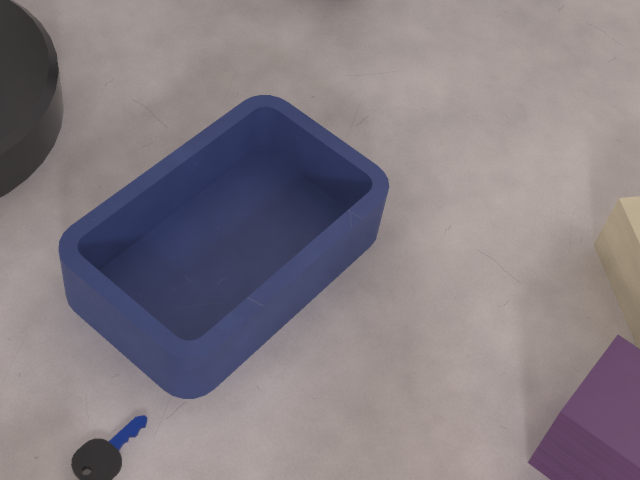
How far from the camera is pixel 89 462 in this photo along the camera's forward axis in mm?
407

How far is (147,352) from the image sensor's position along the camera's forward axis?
420mm

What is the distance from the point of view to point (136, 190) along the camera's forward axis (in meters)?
0.45

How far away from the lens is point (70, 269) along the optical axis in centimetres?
42.4

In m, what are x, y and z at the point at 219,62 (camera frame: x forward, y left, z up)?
(0.556, 0.055, 0.097)

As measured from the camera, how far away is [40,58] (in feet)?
1.62

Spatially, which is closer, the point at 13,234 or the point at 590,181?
the point at 13,234

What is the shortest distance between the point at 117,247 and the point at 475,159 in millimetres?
192

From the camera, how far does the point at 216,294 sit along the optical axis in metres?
0.46

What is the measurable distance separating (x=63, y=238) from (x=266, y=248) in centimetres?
9.7

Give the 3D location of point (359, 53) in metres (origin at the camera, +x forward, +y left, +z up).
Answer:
(0.572, -0.022, 0.105)

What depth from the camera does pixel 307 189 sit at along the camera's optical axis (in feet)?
1.66

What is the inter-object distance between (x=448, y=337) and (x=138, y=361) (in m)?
0.14

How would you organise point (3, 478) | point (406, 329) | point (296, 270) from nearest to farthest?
point (3, 478) < point (296, 270) < point (406, 329)

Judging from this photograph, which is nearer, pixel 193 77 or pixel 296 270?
pixel 296 270

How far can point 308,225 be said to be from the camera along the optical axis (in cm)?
49.1

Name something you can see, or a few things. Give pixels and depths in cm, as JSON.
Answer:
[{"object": "tray", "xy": [222, 243], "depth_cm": 47.9}]

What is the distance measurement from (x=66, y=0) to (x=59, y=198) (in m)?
0.14
